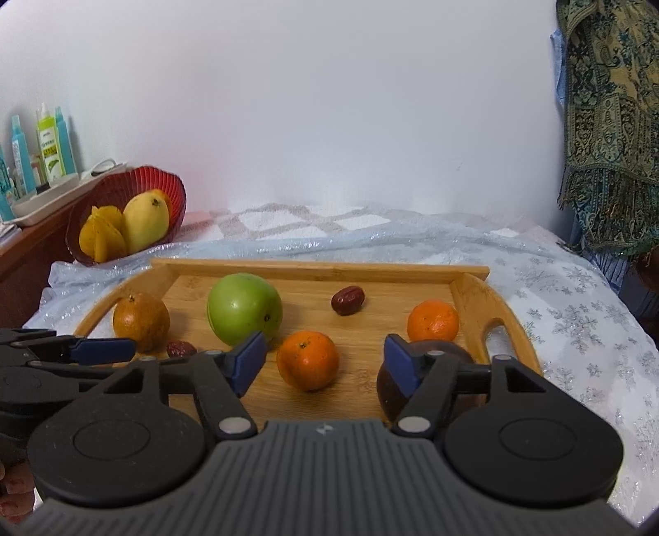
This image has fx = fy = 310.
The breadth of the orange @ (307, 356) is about 1.7in.
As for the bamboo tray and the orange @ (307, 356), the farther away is the bamboo tray.
